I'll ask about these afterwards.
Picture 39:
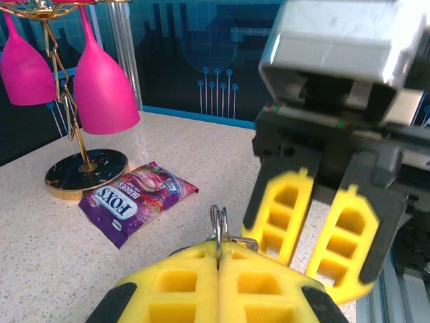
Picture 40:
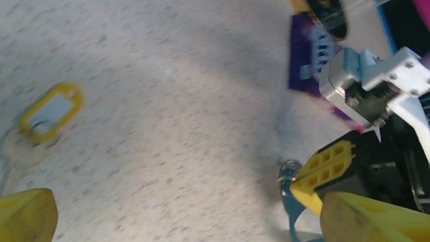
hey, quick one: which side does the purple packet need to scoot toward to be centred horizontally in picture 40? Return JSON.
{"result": "left"}

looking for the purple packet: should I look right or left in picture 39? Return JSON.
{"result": "left"}

